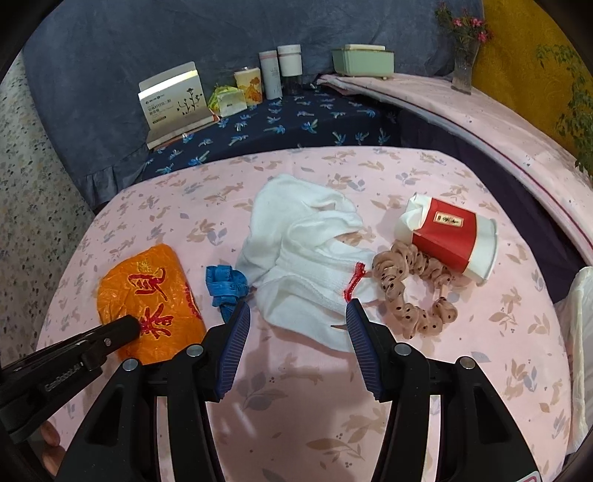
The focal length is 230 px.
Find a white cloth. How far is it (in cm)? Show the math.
Position in the image: (304, 253)
Endpoints: (243, 243), (352, 274)
Span in pixels = √((352 − 243)² + (274 − 243)²) = 113 px
Real span ≈ 8.0 cm
Depth = focal length × real span ÷ span in pixels = 230 × 8.0 ÷ 113 = 16.3 cm
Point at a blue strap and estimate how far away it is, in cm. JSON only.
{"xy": [224, 284], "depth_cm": 15.9}
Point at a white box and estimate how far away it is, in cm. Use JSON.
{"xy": [174, 100], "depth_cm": 54.9}
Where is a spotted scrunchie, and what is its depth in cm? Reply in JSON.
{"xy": [411, 292], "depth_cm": 16.2}
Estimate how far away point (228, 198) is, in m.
0.260
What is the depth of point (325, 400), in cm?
12.2
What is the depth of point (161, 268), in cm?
17.5
